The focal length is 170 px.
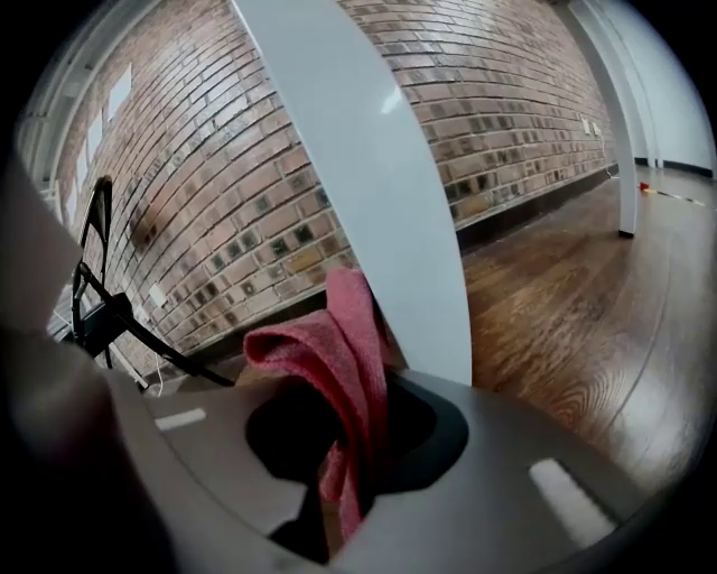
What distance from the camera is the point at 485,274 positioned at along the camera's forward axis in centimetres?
36.9

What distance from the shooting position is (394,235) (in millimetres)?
89

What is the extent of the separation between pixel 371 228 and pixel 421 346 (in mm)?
85

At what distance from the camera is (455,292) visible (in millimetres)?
101

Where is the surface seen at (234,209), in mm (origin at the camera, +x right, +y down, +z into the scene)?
(-353, -199, 378)

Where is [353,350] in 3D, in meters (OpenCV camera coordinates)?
(-0.005, 0.038, 0.089)

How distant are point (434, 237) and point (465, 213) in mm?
479

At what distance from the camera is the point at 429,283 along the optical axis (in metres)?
0.099

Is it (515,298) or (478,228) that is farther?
(478,228)

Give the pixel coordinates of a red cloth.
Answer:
[336,335]

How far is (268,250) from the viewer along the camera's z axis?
0.430 m

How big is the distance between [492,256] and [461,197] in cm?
19.4

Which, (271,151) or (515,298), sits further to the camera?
(271,151)

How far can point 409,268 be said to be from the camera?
0.096 m

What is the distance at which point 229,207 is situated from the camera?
0.372 m

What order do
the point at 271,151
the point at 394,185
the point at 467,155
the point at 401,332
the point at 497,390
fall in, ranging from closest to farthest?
the point at 394,185, the point at 401,332, the point at 497,390, the point at 271,151, the point at 467,155

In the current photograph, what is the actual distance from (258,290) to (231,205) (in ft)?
0.853

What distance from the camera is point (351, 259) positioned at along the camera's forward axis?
0.464 meters
